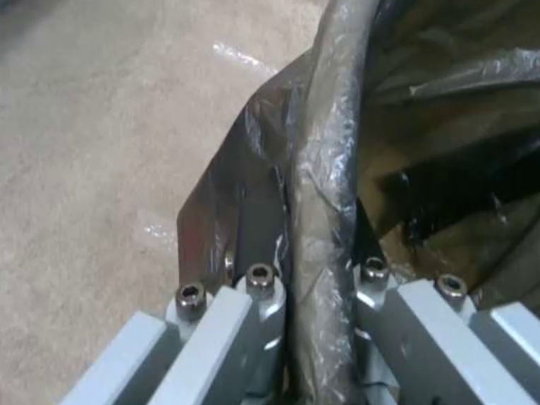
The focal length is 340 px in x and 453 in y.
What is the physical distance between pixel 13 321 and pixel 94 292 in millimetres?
87

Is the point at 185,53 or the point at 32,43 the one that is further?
the point at 185,53

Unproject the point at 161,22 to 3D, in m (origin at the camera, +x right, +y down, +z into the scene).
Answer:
(-0.241, -0.298, 0.744)

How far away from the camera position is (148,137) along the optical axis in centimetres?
57.7

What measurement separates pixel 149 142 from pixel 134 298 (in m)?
0.216

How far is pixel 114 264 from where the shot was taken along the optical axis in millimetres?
453

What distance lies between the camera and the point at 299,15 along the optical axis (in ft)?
3.161

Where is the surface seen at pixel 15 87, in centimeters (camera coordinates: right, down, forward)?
(-41.6, -14.1, 53.4)

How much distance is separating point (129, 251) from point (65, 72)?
302mm

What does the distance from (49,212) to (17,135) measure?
122 mm

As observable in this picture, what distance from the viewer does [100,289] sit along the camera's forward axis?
0.431 meters

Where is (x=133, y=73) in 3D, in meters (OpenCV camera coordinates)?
(-0.260, -0.185, 0.641)

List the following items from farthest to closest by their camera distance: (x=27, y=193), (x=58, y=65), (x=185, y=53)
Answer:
(x=185, y=53), (x=58, y=65), (x=27, y=193)

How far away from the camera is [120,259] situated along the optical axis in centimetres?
46.0

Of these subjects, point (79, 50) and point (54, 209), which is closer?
point (54, 209)

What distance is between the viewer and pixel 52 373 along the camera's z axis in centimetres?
36.9

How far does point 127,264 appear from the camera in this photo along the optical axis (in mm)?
460

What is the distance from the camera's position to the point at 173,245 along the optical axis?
0.497m

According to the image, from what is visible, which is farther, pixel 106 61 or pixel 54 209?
pixel 106 61

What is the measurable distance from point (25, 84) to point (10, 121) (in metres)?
0.070

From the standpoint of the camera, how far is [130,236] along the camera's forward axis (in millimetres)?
481

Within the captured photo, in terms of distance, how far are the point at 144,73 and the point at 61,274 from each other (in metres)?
0.344

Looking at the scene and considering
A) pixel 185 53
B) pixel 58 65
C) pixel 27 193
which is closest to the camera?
pixel 27 193
